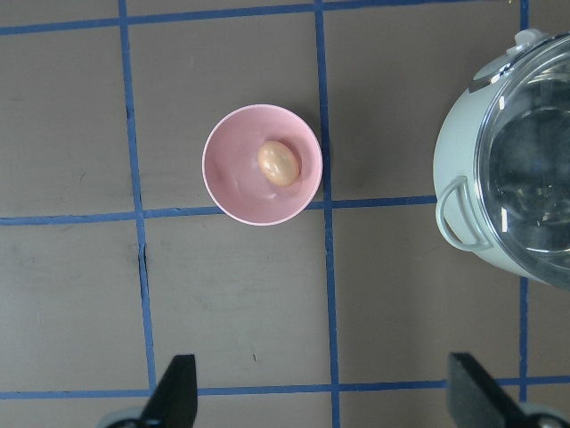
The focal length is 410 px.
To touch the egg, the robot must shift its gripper 23 mm to the left, 84 mm up and 326 mm forward.
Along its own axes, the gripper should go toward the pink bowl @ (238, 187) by 73 mm to the left and 55 mm up.
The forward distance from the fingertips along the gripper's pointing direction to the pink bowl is 353 mm.
